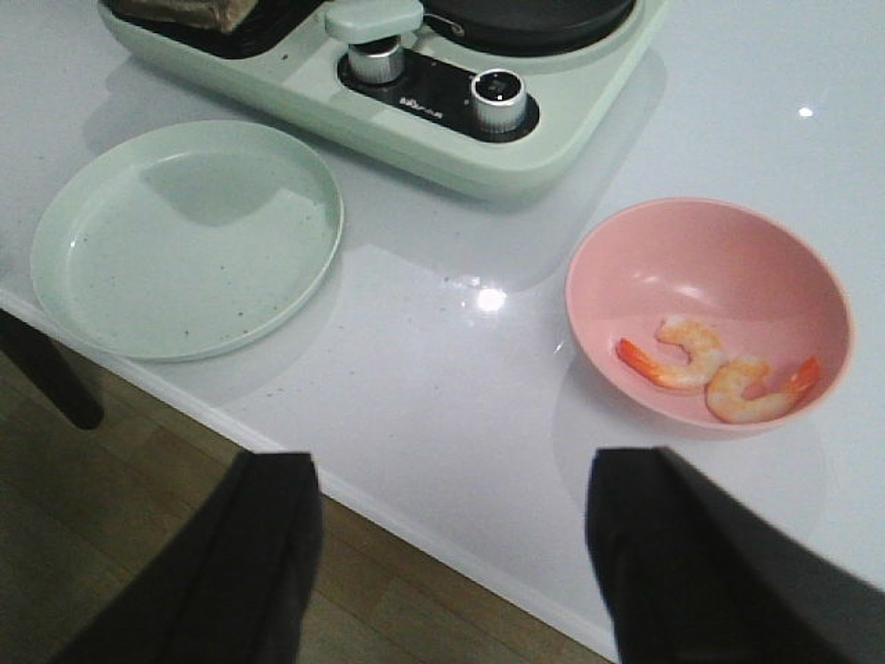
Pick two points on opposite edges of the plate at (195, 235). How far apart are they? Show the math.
Real span ≈ 18.3 cm
Opposite edges: (37, 292), (337, 192)
Span in pixels = sqrt((337 - 37)^2 + (292 - 192)^2) = 316 px
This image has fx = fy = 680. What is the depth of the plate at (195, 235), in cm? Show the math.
Depth = focal length * real span / span in pixels = 680 * 18.3 / 316 = 39.4 cm
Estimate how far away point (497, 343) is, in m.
0.39
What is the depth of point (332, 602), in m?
1.06
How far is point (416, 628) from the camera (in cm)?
103.3
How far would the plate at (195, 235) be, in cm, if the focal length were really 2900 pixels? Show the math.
Depth = focal length * real span / span in pixels = 2900 * 18.3 / 316 = 167.9 cm
